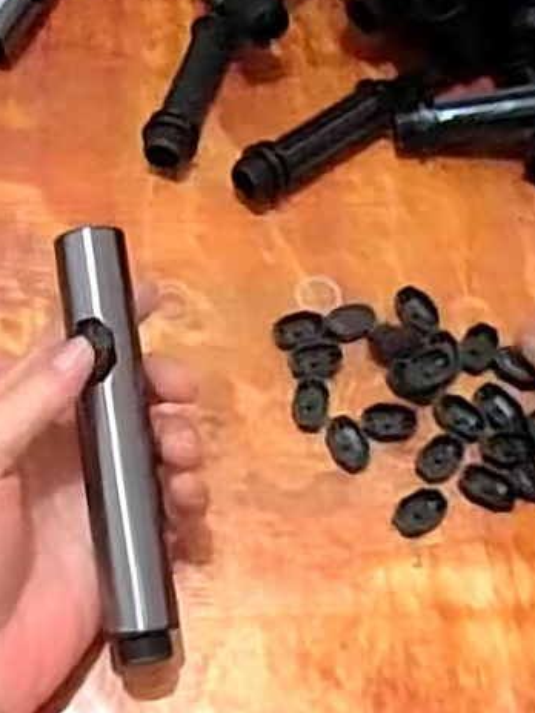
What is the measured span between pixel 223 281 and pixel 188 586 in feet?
0.45

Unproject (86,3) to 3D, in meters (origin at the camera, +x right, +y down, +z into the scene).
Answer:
(-0.088, -0.172, 0.546)

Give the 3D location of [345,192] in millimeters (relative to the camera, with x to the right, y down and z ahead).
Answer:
(34, -74, 514)

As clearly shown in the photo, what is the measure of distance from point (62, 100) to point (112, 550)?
23.8 cm

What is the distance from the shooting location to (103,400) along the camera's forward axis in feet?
1.26

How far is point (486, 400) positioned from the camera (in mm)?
467

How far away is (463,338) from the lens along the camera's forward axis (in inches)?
18.92

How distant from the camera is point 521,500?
45.2 cm

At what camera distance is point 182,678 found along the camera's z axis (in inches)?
15.68

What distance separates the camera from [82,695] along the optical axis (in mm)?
392

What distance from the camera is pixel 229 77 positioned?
1.767 feet

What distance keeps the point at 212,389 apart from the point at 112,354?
0.08 meters

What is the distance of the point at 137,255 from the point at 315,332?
0.08 meters

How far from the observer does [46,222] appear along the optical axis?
0.48 meters

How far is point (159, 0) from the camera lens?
0.55 meters

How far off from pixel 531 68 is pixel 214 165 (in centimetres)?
15.5

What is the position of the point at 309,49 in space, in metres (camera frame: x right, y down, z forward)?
(0.019, -0.148, 0.551)

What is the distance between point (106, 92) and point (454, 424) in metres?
0.22
